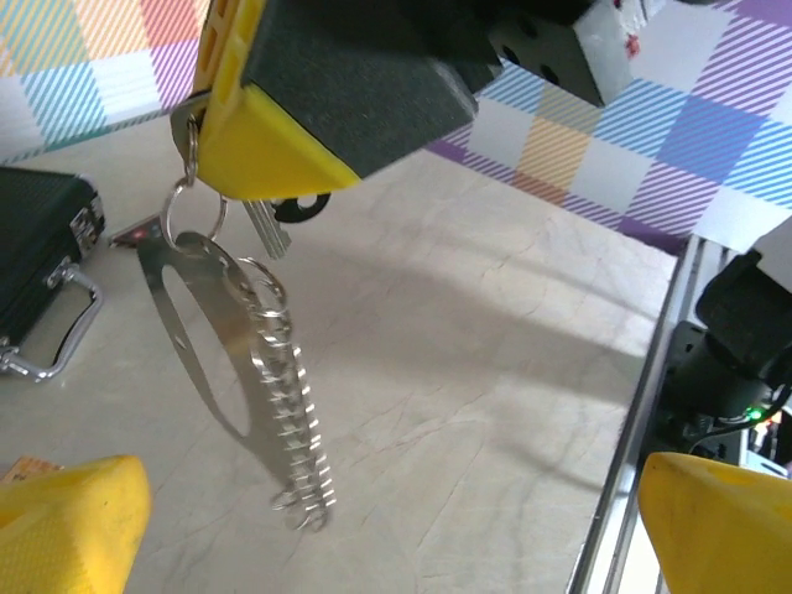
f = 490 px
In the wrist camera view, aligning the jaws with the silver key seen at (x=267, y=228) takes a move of 3.7 centimetres left and 2.7 centimetres up.
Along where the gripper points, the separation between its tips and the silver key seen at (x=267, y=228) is 7.3 centimetres.
